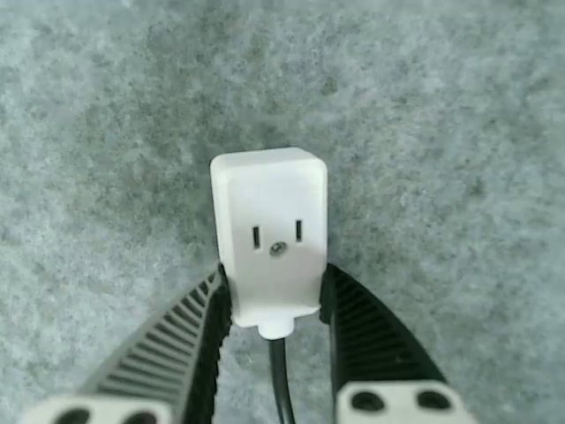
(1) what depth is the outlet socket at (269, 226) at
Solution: 11.1 cm
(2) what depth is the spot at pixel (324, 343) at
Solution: 14.0 cm
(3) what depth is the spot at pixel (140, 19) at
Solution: 11.9 cm
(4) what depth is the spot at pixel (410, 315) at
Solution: 13.2 cm
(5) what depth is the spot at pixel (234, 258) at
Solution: 11.2 cm
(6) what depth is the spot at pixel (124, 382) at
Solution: 7.9 cm
